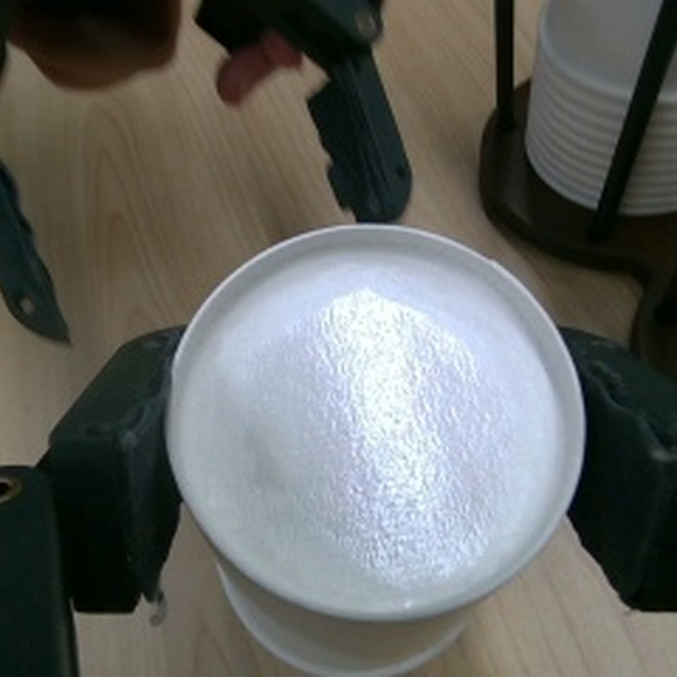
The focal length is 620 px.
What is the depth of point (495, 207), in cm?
23.6
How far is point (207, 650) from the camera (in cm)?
18.1
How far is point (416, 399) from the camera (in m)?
0.082
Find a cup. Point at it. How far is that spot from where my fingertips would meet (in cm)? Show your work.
Where the fingertips would meet: at (363, 373), depth ~ 11.2 cm
Cup: at (376, 421), depth ~ 8.1 cm
Ahead = object depth - fingertip depth = 8.1 - 11.2 = -3.1 cm
Right of the fingertips ~ -0.1 cm
Down from the fingertips ~ 0.4 cm
Distance = sqrt(ahead**2 + right**2 + down**2) = sqrt((-3.1)**2 + (-0.1)**2 + 0.4**2) = 3.1 cm
